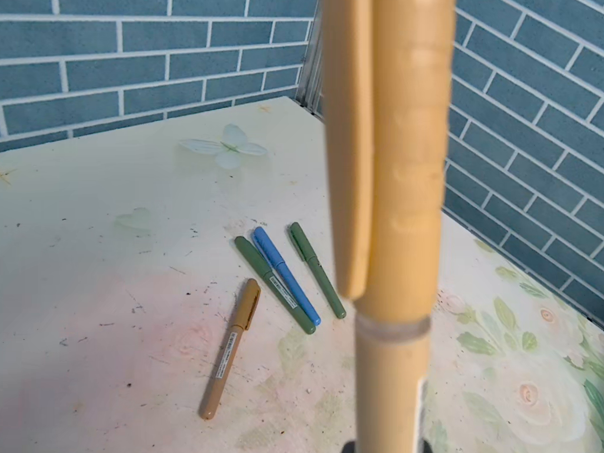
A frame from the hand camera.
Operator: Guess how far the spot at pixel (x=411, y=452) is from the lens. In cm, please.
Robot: I'd estimate 6.3 centimeters.
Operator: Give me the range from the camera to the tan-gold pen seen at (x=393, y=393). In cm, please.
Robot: I'd estimate 5.9 centimeters.
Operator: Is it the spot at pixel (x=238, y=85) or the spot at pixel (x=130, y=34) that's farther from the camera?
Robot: The spot at pixel (x=238, y=85) lies farther out.
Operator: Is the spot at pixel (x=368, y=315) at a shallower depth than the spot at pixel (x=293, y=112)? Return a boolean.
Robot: True
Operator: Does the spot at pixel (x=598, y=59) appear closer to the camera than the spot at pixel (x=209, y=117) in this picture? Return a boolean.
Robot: True
